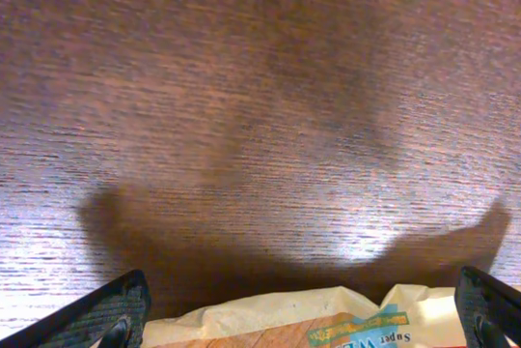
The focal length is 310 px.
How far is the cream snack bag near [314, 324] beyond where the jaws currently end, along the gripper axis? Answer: 0.01 m
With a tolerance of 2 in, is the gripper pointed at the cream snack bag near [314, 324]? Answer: Yes
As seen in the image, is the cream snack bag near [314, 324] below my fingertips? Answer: Yes
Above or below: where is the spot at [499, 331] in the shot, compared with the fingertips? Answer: Below
